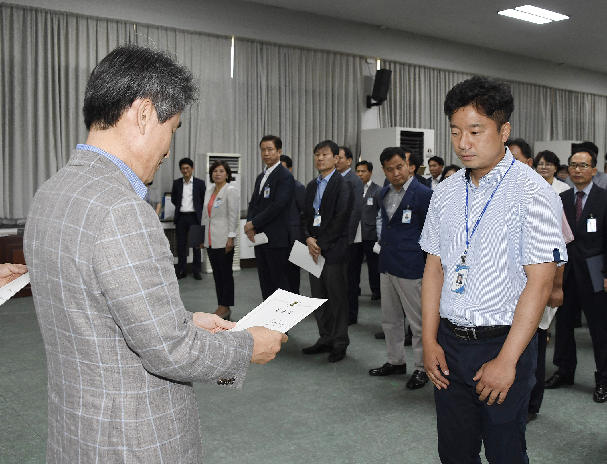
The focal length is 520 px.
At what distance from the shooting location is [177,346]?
3.15ft

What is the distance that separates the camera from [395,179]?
362 cm

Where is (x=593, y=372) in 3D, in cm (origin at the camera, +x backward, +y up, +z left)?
(-373, -102, -209)

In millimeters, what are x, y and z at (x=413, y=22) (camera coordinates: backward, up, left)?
(-8867, 3606, -1896)

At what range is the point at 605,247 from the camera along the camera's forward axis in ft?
10.7

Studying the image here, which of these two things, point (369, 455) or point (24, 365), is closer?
point (369, 455)

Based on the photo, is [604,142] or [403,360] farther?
[604,142]

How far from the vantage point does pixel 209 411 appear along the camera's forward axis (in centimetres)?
302

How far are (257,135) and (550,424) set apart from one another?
21.0 feet

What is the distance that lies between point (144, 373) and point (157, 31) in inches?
287

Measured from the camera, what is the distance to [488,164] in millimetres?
1581

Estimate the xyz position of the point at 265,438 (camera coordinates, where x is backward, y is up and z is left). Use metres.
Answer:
(-2.69, -1.08, 0.20)

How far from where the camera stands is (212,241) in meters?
5.11

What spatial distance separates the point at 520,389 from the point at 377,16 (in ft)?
26.6

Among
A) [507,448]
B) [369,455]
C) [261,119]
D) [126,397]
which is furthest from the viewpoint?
[261,119]

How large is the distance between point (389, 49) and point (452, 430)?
8896mm

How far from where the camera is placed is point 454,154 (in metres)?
10.5

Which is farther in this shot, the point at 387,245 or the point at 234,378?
the point at 387,245

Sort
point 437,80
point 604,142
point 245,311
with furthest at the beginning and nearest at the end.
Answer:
1. point 604,142
2. point 437,80
3. point 245,311

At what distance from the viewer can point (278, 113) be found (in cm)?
851

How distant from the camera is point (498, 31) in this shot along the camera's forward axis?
30.8 ft

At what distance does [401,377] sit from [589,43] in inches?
370

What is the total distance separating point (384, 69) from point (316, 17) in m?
1.45
